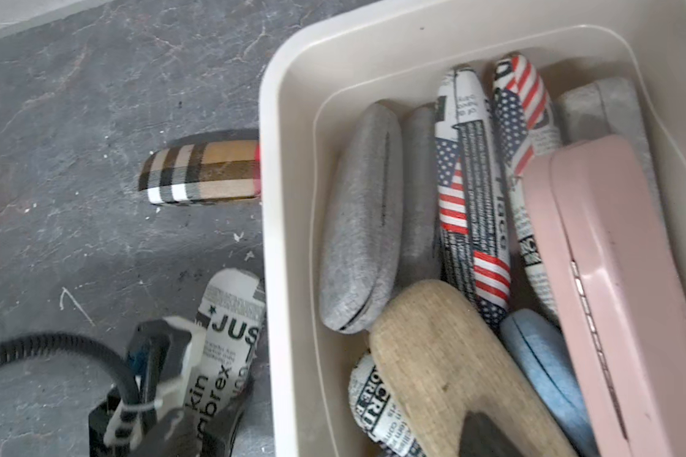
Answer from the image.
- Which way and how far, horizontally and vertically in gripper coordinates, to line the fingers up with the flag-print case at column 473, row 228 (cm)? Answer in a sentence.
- In the end effector's frame, pointing the fingers straight at the flag-print case at column 473, row 228 calls for a shift of 8.2 cm to the right and 3.8 cm down.
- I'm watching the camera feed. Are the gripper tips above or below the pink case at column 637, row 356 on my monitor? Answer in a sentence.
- The gripper tips appear below the pink case at column 637, row 356 in the photo.
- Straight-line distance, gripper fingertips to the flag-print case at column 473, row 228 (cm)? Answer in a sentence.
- Right now, the flag-print case at column 473, row 228 is 17.3 cm from the gripper tips.
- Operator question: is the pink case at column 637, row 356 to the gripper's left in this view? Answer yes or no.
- No
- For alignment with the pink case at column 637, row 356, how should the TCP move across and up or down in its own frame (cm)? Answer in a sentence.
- In gripper coordinates, pointing the fingers straight at the pink case at column 637, row 356 calls for a shift of 12.6 cm to the right and 4.4 cm down.
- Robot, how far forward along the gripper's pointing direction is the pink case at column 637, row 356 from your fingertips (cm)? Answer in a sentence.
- The remaining forward travel before the fingers are even with the pink case at column 637, row 356 is 6.3 cm.
